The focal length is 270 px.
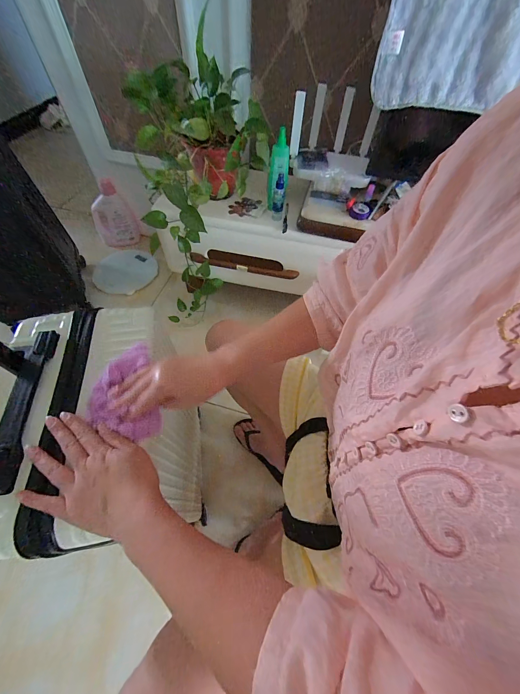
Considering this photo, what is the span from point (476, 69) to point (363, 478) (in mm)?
769

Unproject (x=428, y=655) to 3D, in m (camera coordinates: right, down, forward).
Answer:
(0.086, 0.156, 0.140)

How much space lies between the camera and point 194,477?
2.525ft

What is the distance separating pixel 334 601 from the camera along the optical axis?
0.211 metres

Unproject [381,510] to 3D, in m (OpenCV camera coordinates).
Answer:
(0.087, 0.116, 0.195)

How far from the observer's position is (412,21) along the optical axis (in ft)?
1.536

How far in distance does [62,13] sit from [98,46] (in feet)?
0.284

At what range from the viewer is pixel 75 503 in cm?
29.2

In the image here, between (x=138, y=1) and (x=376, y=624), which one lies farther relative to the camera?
(x=138, y=1)

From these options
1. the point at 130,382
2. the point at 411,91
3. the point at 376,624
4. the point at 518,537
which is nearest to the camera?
the point at 518,537

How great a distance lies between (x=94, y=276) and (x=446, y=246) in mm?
1144

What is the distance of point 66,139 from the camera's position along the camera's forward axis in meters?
1.259

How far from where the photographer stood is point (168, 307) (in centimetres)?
107.5

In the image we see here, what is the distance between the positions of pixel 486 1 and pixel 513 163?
58.5cm

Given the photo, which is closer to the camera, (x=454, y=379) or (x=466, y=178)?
(x=454, y=379)

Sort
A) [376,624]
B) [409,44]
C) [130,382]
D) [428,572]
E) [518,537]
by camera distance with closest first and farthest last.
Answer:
1. [518,537]
2. [428,572]
3. [376,624]
4. [130,382]
5. [409,44]

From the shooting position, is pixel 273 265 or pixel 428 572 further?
pixel 273 265

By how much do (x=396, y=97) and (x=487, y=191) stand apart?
1.882 feet

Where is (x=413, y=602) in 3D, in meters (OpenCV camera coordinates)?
(0.099, 0.165, 0.177)

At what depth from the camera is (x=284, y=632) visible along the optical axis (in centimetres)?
19.6

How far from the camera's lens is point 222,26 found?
0.788 meters

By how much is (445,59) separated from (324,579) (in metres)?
0.910

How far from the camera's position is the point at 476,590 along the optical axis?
5.19 inches
